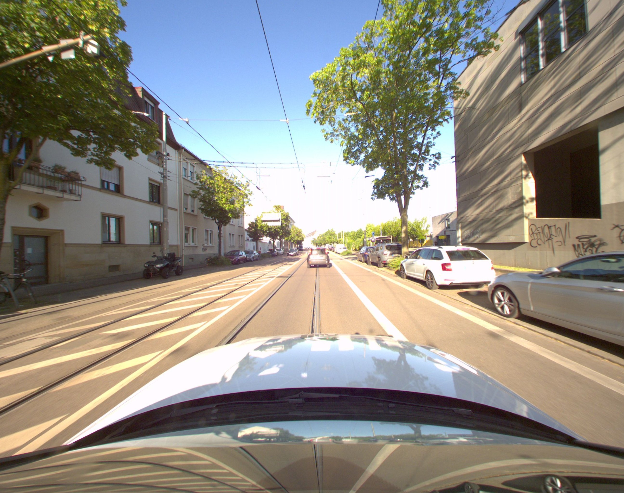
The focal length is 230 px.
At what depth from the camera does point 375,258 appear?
650 inches

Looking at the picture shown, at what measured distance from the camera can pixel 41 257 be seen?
1061cm

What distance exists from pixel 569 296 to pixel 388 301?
3.50 metres

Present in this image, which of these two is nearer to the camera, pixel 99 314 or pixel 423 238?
pixel 99 314

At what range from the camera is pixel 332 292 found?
7682 mm

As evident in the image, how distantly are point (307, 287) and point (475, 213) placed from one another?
1116 centimetres

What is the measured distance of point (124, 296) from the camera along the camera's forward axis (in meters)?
8.45

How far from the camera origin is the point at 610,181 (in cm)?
740

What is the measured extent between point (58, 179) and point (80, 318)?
9.55m

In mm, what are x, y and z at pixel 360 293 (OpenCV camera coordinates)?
(1425, 1540, 7506)

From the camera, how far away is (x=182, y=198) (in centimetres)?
2089

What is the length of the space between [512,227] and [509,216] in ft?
1.75

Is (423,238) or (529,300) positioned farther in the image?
(423,238)

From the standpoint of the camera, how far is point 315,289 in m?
8.33

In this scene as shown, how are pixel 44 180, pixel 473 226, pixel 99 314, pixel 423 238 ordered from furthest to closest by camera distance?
pixel 423 238 → pixel 473 226 → pixel 44 180 → pixel 99 314

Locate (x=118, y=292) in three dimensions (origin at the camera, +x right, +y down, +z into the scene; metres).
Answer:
(-7.93, 1.89, 9.37)

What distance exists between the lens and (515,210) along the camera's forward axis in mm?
10803

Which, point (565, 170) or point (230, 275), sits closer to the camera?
point (230, 275)

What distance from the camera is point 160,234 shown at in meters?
18.2

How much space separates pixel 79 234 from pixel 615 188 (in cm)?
2191

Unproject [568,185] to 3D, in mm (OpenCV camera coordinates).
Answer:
(15803, -3671, 14617)

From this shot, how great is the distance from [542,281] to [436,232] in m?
47.5

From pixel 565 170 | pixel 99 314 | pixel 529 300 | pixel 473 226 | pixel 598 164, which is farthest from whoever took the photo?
pixel 565 170
